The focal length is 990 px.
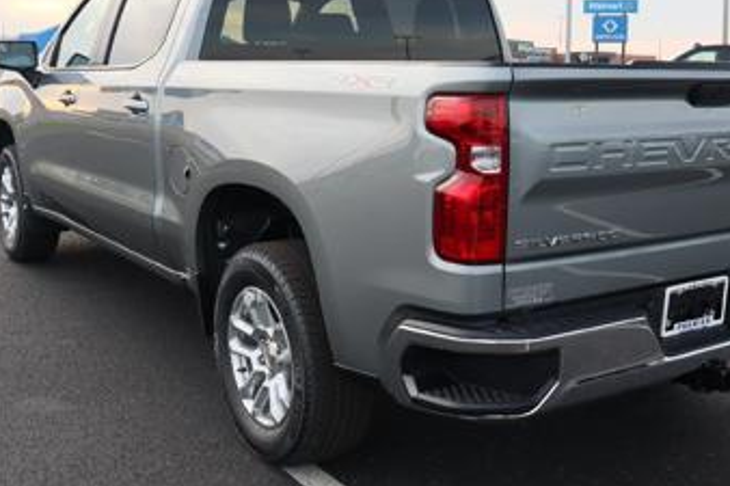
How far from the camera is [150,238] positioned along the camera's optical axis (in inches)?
181

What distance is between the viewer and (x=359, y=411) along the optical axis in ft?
11.4

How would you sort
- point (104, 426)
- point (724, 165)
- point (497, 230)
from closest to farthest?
point (497, 230) → point (724, 165) → point (104, 426)

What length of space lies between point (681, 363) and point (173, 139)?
2280 mm

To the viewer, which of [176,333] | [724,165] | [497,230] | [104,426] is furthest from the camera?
[176,333]

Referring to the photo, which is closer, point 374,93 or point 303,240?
point 374,93

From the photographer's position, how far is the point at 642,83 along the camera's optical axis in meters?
2.92

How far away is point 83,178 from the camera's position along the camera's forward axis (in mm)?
5354

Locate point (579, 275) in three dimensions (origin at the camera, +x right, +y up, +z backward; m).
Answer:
(0.63, -0.09, -2.87)

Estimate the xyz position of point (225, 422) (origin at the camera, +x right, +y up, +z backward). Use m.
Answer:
(-0.57, -0.73, -4.15)

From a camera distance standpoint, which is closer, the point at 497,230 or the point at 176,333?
the point at 497,230

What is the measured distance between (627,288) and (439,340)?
0.65 metres

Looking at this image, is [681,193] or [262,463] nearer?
[681,193]

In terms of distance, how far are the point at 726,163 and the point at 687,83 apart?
0.33 m

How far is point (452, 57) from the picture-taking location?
489 cm

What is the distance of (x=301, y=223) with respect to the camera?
3296 millimetres

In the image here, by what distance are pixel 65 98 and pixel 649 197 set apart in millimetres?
3642

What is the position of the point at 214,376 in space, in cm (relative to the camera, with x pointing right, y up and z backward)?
(-70, -62, -470)

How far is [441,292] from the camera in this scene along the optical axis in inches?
109

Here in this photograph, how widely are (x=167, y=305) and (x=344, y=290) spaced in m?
3.10

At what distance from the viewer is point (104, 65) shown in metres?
5.21

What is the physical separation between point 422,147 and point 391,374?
0.69 meters

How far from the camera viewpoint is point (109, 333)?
5381 millimetres
